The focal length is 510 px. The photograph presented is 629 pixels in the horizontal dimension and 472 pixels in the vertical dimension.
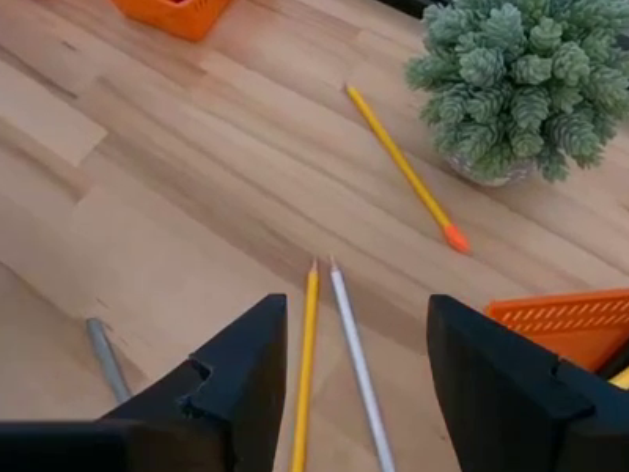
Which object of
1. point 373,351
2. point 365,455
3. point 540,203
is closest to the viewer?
point 365,455

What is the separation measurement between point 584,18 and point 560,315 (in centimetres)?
18.1

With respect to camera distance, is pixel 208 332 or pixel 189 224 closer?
pixel 208 332

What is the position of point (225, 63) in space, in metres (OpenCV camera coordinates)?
(-0.081, -0.157, 0.461)

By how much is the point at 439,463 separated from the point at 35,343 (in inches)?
11.50

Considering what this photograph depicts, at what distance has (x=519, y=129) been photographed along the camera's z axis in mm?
302

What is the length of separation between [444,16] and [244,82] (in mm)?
190

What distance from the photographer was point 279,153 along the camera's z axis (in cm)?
42.2

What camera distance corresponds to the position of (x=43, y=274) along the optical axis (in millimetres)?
389

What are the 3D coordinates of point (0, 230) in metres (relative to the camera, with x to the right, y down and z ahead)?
(-0.250, -0.005, 0.405)

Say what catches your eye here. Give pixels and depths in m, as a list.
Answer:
- plant (532, 66): 0.288 m
- bin (626, 356): 0.332 m

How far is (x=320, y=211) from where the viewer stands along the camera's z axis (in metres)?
0.400

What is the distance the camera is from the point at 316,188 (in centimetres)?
40.8

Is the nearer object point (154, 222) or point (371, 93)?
point (154, 222)

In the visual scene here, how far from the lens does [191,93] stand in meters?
0.449

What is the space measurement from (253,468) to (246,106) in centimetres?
39.8

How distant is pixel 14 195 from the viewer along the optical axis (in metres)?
0.416

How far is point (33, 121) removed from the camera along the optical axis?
0.444m
